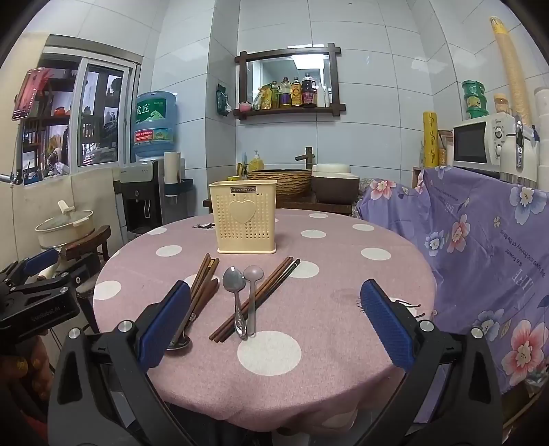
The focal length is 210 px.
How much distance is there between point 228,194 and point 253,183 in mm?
57

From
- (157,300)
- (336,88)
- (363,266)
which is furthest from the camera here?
(336,88)

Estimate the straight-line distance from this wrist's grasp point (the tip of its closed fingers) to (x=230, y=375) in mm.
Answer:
134

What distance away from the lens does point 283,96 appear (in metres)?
1.21

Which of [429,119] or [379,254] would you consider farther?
[429,119]

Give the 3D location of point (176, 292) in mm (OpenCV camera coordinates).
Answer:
(-46, 33, 87)

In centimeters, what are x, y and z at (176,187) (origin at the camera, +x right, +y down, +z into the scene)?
(-50.8, -17.7, 99.8)

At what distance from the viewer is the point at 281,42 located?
1153 mm

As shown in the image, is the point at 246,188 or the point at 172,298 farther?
the point at 246,188

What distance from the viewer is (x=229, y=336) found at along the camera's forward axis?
0.737 ft

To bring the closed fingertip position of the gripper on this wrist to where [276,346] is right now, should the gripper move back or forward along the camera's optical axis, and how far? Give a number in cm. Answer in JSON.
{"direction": "forward", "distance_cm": 8.1}

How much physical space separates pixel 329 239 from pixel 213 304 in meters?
0.34

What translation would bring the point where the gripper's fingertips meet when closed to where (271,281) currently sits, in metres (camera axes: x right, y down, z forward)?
(-0.007, 0.064, 0.213)

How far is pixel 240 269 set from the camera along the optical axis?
394 millimetres

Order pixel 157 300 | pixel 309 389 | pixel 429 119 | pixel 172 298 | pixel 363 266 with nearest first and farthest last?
1. pixel 172 298
2. pixel 309 389
3. pixel 157 300
4. pixel 363 266
5. pixel 429 119

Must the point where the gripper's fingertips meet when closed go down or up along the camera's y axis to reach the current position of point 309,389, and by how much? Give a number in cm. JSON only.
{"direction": "down", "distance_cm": 12.3}

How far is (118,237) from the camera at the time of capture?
40.70 inches

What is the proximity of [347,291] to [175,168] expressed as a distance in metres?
0.99

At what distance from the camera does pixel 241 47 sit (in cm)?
123.0

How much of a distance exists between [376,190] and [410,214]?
0.20 meters

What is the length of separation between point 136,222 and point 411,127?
1.89 meters

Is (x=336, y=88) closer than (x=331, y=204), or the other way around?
(x=331, y=204)

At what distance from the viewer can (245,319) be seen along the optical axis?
0.26 metres

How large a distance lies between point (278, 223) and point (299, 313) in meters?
0.43

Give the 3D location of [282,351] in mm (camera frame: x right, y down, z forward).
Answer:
(8, 145, 203)

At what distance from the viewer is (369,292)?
0.10m

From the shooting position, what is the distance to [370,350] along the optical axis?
18.9 cm
